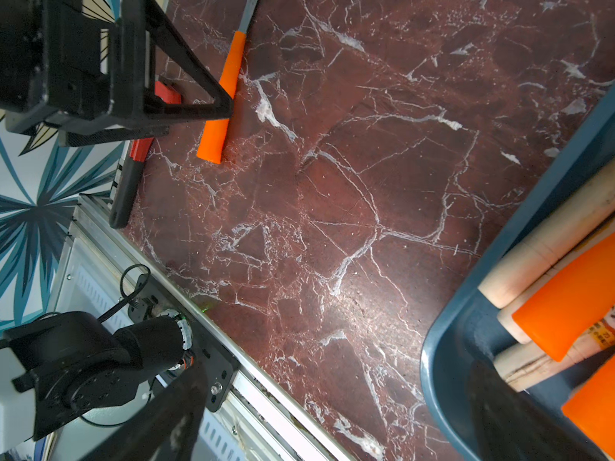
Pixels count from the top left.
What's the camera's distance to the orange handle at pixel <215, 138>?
Around 30.4 cm
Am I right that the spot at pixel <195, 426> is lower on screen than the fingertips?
Yes
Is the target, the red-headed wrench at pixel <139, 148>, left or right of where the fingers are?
Left
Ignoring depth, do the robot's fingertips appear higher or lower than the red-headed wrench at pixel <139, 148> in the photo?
Lower
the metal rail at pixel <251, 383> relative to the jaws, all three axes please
Left by 10.0 cm, down by 20.4 cm, forward by 13.5 cm
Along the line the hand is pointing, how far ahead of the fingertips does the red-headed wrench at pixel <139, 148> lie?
Around 30.8 cm
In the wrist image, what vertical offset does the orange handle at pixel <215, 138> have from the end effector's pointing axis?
Up by 3.8 cm
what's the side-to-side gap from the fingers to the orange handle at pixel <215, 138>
Left by 14.2 cm
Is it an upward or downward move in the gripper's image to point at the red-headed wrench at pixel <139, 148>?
Up
